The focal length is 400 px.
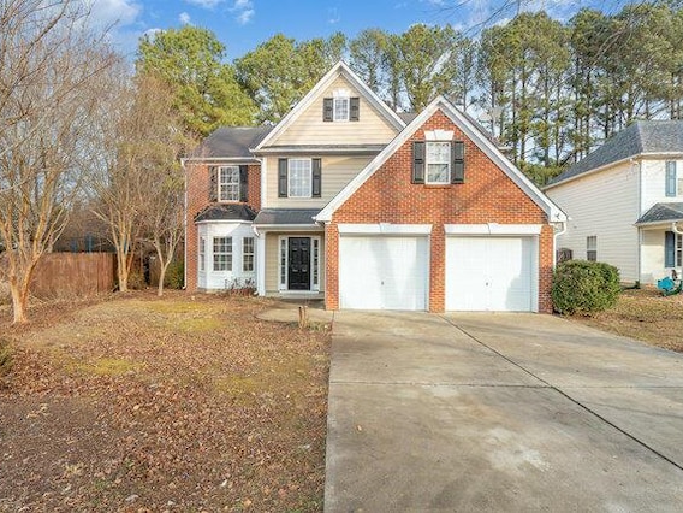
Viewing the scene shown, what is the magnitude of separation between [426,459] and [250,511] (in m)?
1.57

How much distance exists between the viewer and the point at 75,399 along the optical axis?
15.5 feet

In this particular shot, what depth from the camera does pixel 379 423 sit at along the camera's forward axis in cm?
424

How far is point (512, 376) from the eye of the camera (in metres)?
5.96

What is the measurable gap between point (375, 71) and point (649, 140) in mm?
19435

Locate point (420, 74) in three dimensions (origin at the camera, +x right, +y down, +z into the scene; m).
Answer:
(5.53, -12.86, 28.29)

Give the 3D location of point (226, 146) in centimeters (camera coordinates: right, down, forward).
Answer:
(-485, -464, 1661)

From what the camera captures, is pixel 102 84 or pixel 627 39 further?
pixel 102 84

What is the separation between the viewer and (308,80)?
3020 centimetres

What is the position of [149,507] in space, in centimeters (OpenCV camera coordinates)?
(-139, 181, 283)

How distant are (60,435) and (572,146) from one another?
34.2m

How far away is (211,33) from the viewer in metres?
26.3

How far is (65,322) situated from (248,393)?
6549 mm

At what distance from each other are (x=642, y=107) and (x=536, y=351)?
1171 inches

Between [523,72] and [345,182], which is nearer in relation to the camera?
[345,182]

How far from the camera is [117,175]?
44.8 ft

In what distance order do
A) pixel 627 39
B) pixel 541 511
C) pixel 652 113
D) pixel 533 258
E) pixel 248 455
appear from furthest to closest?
1. pixel 652 113
2. pixel 533 258
3. pixel 627 39
4. pixel 248 455
5. pixel 541 511

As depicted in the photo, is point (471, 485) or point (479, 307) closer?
point (471, 485)

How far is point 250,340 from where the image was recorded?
7.97 metres

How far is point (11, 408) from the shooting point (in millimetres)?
4378

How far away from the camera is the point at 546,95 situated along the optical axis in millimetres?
29179

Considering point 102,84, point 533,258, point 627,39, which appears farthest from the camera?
point 533,258

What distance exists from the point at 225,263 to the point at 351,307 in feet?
20.6
